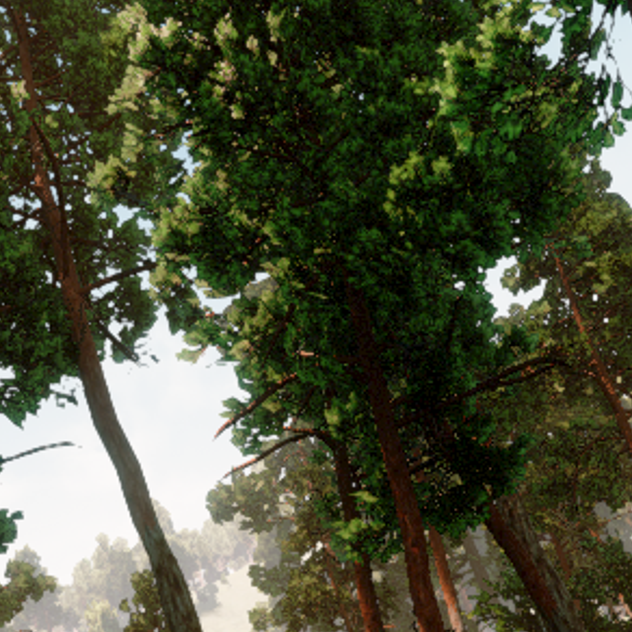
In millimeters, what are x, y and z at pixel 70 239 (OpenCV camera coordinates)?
(-9633, -2771, 28245)

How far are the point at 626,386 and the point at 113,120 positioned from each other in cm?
3201

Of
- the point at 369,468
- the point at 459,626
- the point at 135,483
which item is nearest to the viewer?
the point at 369,468

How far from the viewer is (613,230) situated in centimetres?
3796

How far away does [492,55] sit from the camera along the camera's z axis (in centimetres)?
735

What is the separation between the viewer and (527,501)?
49248 mm

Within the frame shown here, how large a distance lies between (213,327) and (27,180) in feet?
65.7

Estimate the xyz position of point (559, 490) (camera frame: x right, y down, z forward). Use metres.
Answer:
(13.49, 9.78, 36.96)

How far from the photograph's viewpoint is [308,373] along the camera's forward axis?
10664mm

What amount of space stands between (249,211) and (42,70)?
2680cm

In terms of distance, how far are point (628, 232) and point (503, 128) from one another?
1381 inches

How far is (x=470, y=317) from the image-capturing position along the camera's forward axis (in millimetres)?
18384

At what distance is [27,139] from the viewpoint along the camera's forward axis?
3025cm

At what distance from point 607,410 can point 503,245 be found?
36122mm

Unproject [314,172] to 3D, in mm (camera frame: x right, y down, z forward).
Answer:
(-2, -2721, 14328)

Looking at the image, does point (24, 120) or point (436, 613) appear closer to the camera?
point (436, 613)

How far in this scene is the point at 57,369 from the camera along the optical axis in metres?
23.1

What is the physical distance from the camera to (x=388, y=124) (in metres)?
11.7

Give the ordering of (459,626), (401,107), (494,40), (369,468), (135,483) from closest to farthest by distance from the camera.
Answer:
1. (494,40)
2. (401,107)
3. (369,468)
4. (135,483)
5. (459,626)

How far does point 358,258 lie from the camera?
1139 centimetres

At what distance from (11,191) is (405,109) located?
24143 mm

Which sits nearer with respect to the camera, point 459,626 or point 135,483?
point 135,483
